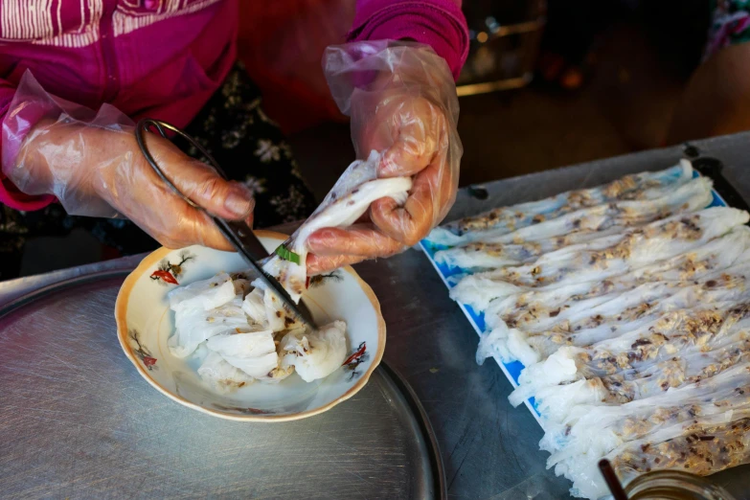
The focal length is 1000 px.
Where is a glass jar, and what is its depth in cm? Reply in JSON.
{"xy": [673, 487], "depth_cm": 56.9}
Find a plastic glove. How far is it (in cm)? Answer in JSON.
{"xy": [405, 136], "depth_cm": 63.1}
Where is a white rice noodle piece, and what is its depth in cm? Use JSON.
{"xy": [561, 205], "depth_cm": 75.5}
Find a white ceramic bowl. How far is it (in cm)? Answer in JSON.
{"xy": [253, 397], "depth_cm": 62.3}
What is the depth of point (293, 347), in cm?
62.3
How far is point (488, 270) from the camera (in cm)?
70.3
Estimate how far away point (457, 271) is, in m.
0.71
